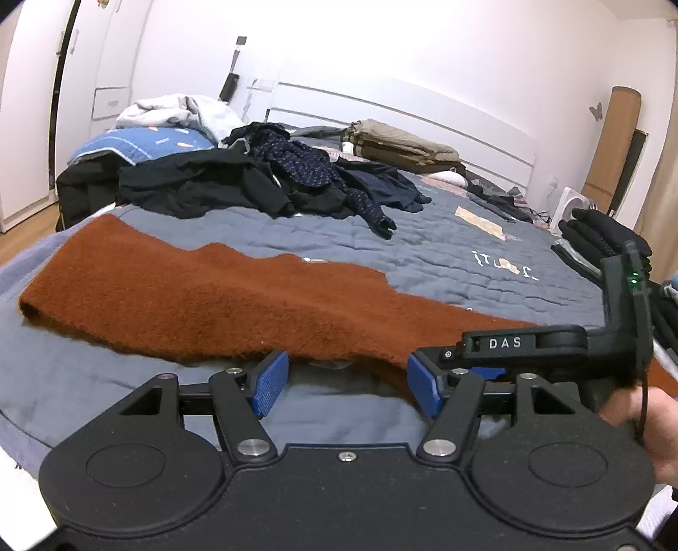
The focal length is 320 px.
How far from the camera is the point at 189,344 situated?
223 mm

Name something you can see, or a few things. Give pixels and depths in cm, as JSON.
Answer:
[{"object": "grey quilted bed", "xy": [424, 237], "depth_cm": 66.2}, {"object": "rust-brown fuzzy garment", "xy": [204, 297], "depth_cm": 24.2}, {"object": "blue pillow", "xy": [144, 142], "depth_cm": 65.4}]

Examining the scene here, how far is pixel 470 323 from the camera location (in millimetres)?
385

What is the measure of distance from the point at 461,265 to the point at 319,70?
1557 mm

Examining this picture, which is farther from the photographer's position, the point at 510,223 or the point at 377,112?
the point at 377,112

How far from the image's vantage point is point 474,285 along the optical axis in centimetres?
51.9

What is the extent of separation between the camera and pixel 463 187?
154.7 cm

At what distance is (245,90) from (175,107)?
3.263ft

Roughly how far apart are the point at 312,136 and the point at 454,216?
3.199 feet

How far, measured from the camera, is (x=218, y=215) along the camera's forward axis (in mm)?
479

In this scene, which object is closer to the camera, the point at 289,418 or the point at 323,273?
the point at 289,418

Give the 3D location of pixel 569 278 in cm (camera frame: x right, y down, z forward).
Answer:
(64.5, -0.4, 76.5)

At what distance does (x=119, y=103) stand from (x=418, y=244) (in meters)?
2.173

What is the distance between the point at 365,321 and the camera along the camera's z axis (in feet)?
0.978

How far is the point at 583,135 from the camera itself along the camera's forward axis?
5.411 ft

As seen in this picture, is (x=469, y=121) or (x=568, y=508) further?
(x=469, y=121)

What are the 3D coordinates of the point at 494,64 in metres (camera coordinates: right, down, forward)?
(0.913, -1.349, 1.497)

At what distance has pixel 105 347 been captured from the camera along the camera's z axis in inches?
8.02
